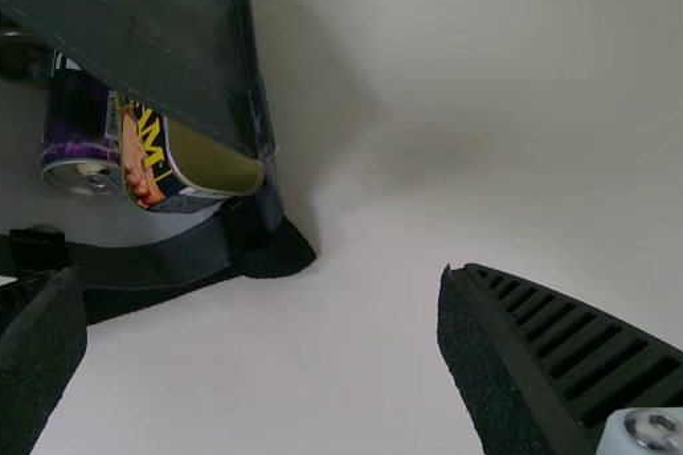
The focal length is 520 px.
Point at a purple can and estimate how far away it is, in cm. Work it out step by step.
Position in the image: (81, 162)
Edges: (45, 129), (117, 122)
Apparent span = √((117 - 45)² + (129 - 122)²) = 72 px
Actual span ≈ 3.7 cm
Distance = focal length · actual span / apparent span = 520 · 3.7 / 72 = 26.7 cm
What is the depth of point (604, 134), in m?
0.22
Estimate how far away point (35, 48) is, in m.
0.31
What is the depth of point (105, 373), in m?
0.29
